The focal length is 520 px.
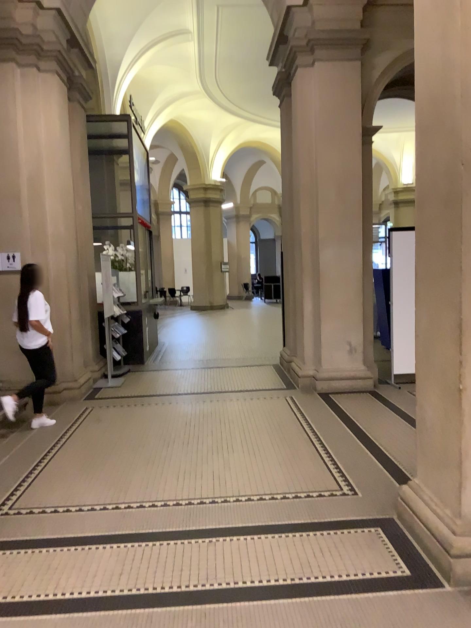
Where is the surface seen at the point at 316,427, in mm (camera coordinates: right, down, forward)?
(750, 1076, 4895)

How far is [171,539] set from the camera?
9.88 feet

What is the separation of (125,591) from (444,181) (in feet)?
8.35

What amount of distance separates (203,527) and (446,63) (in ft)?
9.22

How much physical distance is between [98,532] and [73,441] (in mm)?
1728

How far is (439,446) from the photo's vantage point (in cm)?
273

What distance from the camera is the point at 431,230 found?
269 cm

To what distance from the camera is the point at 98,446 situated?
4.58m

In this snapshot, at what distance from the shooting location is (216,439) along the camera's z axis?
4684mm

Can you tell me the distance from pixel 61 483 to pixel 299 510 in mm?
1774

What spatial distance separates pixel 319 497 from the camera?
3.48 meters

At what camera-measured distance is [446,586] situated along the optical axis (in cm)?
249

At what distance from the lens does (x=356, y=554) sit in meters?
2.79

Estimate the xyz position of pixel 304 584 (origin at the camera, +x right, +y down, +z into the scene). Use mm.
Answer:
(331, 1329, 2553)

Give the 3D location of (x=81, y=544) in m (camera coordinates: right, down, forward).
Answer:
(-0.89, 1.33, 2.98)

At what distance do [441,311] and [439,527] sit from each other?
1096 mm

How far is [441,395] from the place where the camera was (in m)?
2.72
